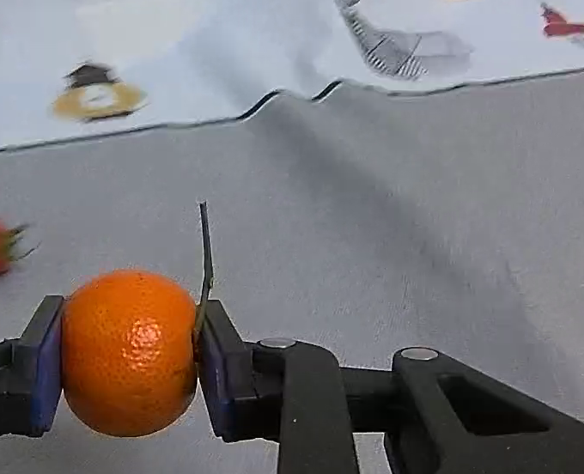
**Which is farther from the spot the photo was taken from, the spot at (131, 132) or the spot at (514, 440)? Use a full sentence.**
Of the two, the spot at (131, 132) and the spot at (514, 440), the farther is the spot at (131, 132).

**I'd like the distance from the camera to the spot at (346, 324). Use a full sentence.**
The photo places the spot at (346, 324) at a depth of 27.9 centimeters.

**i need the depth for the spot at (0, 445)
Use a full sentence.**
The spot at (0, 445) sits 21.2 centimeters from the camera.

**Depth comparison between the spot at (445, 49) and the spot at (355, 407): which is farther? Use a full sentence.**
Of the spot at (445, 49) and the spot at (355, 407), the more distant from the viewpoint is the spot at (445, 49).

